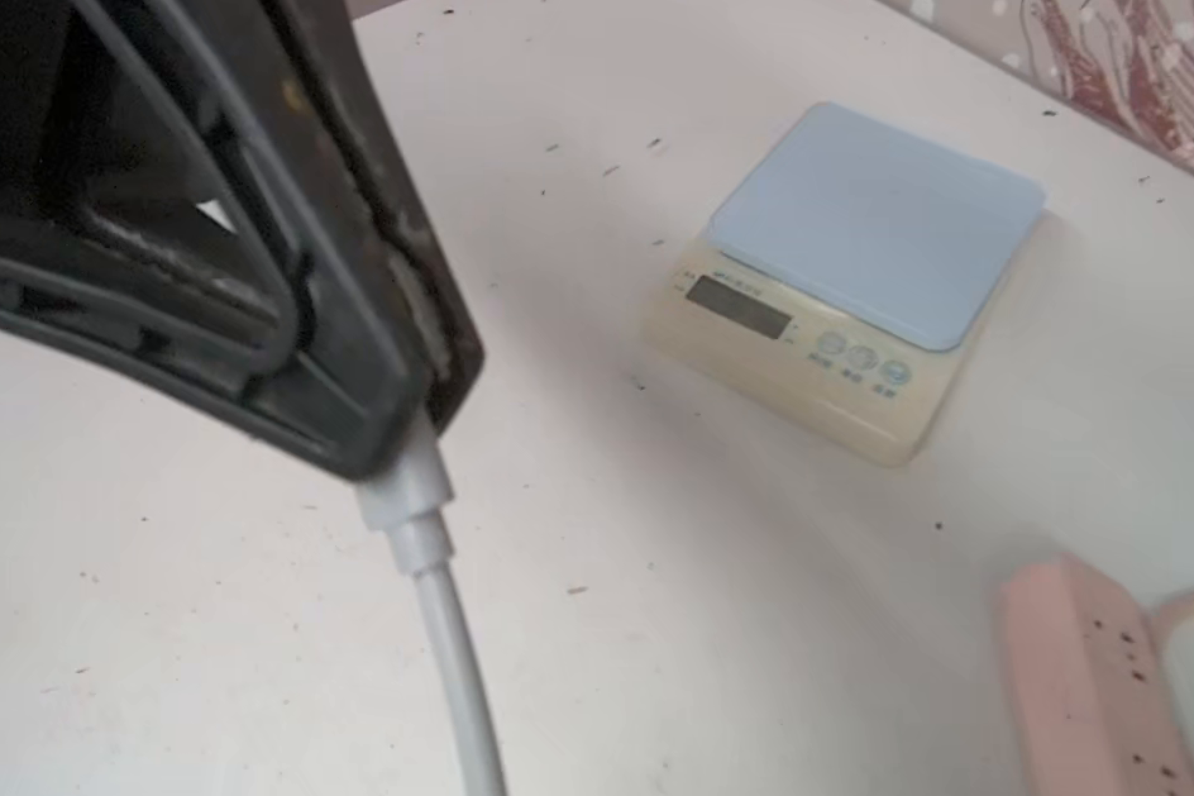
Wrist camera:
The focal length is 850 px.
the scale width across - 0.126 meters
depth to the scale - 0.391 meters
